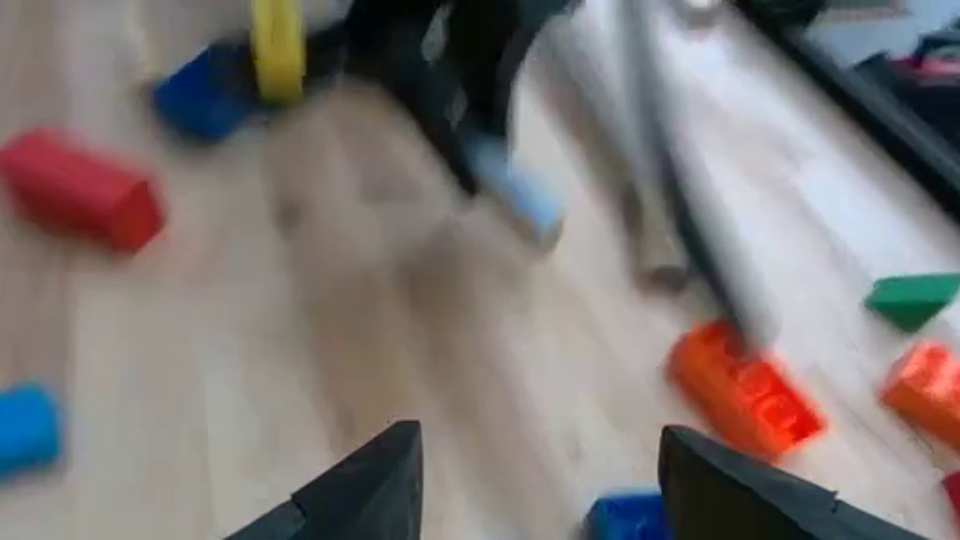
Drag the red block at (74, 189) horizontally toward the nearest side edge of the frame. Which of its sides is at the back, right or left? right
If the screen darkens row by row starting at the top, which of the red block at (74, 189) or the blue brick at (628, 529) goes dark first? the red block
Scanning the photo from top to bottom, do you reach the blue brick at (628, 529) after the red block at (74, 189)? yes
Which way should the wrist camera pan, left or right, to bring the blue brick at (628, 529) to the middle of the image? right
